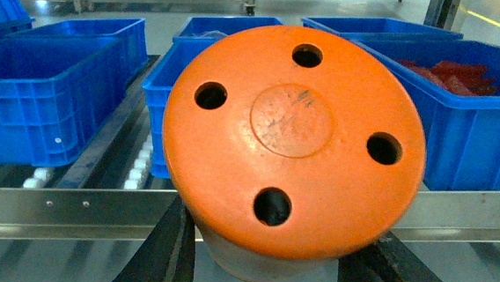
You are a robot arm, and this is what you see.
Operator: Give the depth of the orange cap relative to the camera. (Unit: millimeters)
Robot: 66 mm
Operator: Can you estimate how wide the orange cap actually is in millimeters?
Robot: 50 mm
